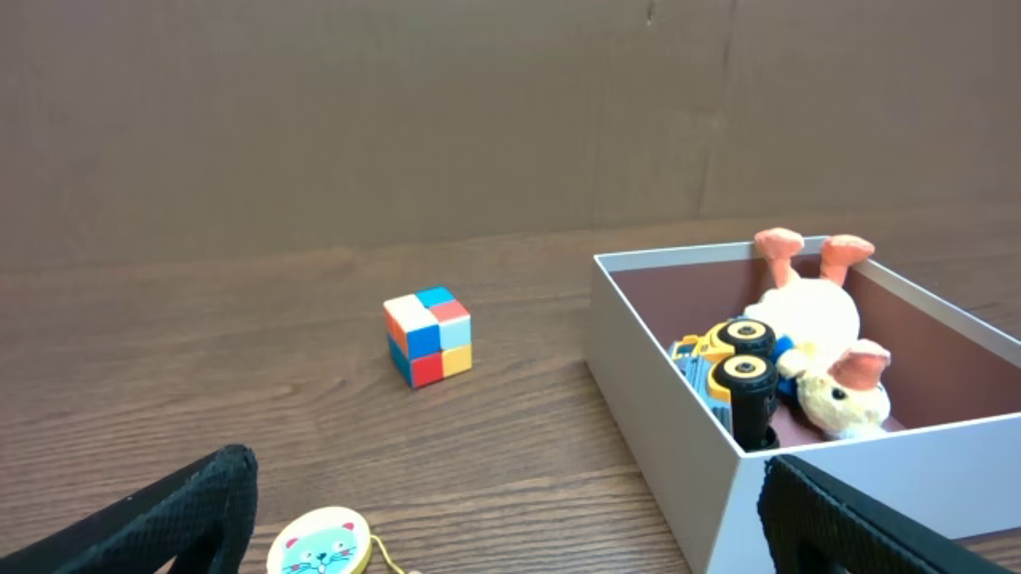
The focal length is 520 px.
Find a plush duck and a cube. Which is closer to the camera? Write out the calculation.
Plush duck: pixel (831, 364), depth ≈ 33.2 cm
Cube: pixel (426, 316), depth ≈ 37.1 cm
Depths: 33.2 < 37.1
Answer: plush duck
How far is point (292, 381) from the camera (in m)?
0.387
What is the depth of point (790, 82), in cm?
60.7
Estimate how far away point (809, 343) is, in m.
0.340
